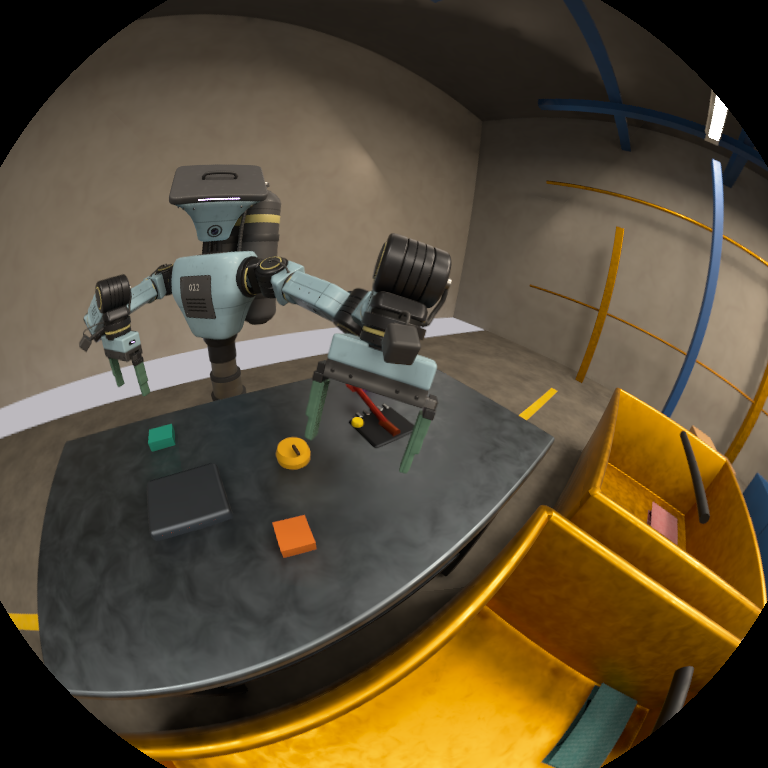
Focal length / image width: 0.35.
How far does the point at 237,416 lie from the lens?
1.812 ft

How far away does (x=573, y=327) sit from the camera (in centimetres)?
383.3

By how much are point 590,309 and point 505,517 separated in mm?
4129

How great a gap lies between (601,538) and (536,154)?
6017mm

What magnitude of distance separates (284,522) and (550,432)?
256.4 centimetres

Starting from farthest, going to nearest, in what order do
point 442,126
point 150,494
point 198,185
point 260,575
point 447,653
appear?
point 442,126 → point 447,653 → point 198,185 → point 150,494 → point 260,575

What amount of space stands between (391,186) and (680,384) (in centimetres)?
490.7

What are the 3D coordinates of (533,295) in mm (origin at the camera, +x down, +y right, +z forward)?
(-1679, 2836, 4301)

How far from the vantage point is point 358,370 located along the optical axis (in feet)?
0.889

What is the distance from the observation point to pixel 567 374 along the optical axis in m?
3.730

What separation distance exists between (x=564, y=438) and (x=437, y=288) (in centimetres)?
259.0

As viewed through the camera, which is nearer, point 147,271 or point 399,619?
point 399,619

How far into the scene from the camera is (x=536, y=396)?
9.294 feet

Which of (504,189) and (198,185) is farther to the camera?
(504,189)

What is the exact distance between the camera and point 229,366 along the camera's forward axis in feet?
2.688

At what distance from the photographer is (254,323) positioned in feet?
2.832

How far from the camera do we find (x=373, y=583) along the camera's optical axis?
0.933 feet

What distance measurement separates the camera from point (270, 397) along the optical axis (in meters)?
0.641

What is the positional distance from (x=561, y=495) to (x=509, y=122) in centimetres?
666.8

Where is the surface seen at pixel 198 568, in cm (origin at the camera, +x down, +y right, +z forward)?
(25.5, -25.7, 24.1)

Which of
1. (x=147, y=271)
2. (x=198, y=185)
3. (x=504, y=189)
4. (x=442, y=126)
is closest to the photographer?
(x=198, y=185)

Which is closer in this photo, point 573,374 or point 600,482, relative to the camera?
point 600,482

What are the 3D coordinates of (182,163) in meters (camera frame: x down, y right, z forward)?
(-2.482, -2.269, 1.610)
